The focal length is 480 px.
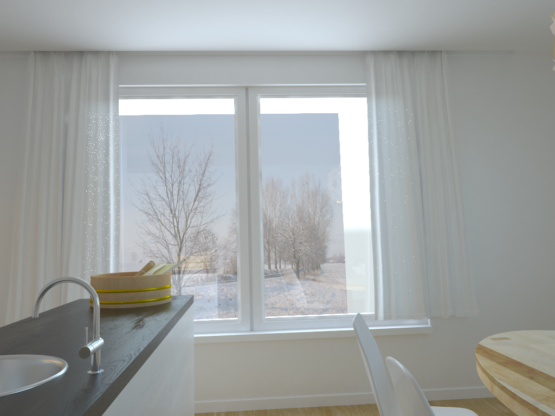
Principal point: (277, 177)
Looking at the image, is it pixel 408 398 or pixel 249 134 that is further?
pixel 249 134

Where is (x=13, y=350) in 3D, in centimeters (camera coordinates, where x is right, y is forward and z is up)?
(-74, 134, -48)

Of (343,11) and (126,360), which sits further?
(343,11)

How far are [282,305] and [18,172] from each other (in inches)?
88.2

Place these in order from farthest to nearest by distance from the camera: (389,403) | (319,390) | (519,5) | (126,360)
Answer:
1. (319,390)
2. (519,5)
3. (389,403)
4. (126,360)

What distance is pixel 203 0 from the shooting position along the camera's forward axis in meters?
2.95

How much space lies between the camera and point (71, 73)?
368 centimetres

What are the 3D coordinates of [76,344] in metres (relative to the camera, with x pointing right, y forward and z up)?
(-0.58, 1.39, -0.48)

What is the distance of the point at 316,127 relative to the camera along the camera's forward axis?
3.91 metres

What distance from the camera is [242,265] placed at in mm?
3695

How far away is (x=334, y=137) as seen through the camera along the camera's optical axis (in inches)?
154

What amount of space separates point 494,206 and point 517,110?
0.83m

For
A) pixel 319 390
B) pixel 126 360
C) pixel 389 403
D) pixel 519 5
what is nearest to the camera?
pixel 126 360

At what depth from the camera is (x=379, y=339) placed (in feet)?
11.9

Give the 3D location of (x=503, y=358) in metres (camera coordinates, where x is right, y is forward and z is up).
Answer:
(0.92, 1.95, -0.74)

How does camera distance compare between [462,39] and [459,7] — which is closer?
[459,7]

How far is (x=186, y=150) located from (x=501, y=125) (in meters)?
2.56

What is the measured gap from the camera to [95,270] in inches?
136

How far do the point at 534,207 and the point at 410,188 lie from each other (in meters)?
1.06

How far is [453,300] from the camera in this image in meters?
3.60

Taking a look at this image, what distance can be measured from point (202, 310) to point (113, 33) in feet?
6.98

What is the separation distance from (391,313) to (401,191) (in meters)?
0.92

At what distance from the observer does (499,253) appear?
12.4ft
